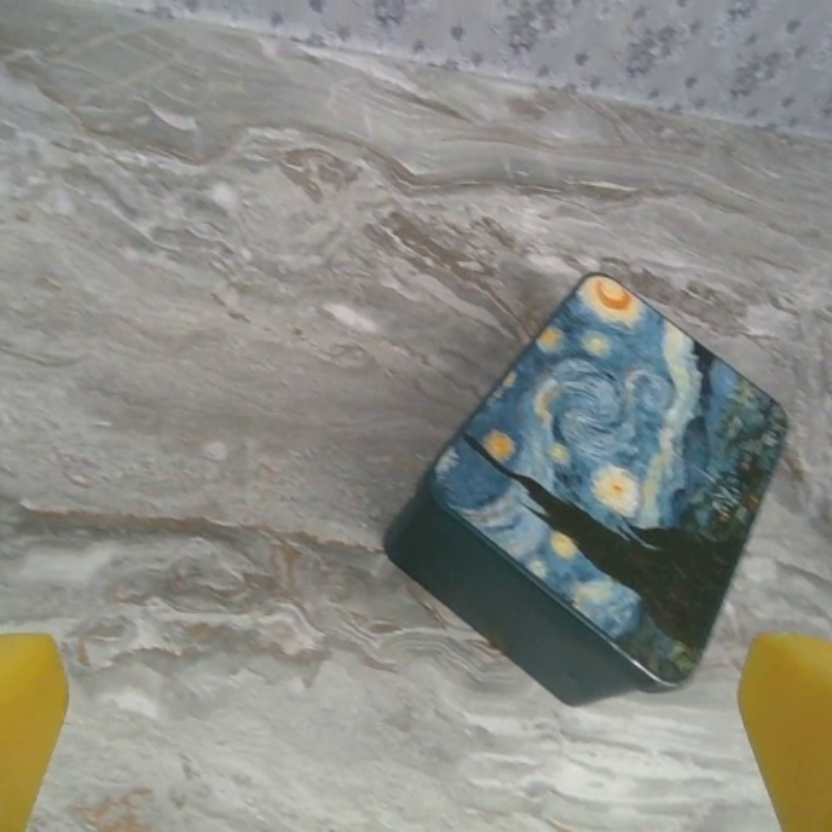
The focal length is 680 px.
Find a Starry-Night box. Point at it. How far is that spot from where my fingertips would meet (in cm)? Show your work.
Where the fingertips would meet: at (401, 672), depth: about 9.3 cm
Starry-Night box: at (578, 524), depth: about 27.5 cm
Forward = object depth - fingertip depth = 27.5 - 9.3 = 18.2 cm
Right of the fingertips: about 7.4 cm
Down from the fingertips: about 0.8 cm
Distance = sqrt(forward^2 + right^2 + down^2) = sqrt(18.2^2 + 7.4^2 + 0.8^2) = 19.7 cm
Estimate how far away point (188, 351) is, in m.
0.351
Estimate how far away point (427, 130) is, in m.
0.498
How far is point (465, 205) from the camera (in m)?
0.468
